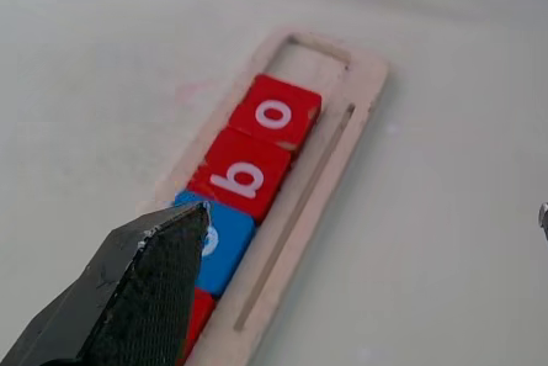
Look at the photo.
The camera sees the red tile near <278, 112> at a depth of 20.1 centimeters.
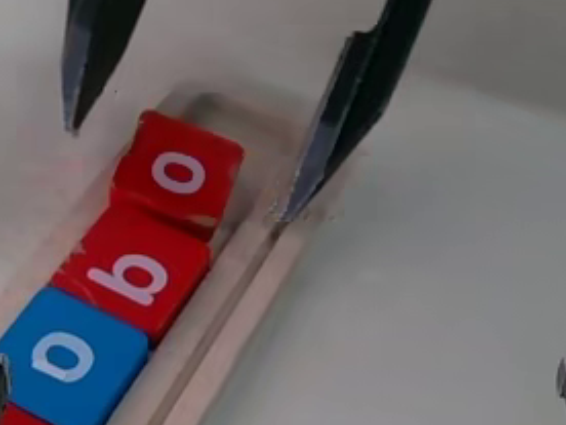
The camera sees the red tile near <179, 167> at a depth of 21.8 centimeters.
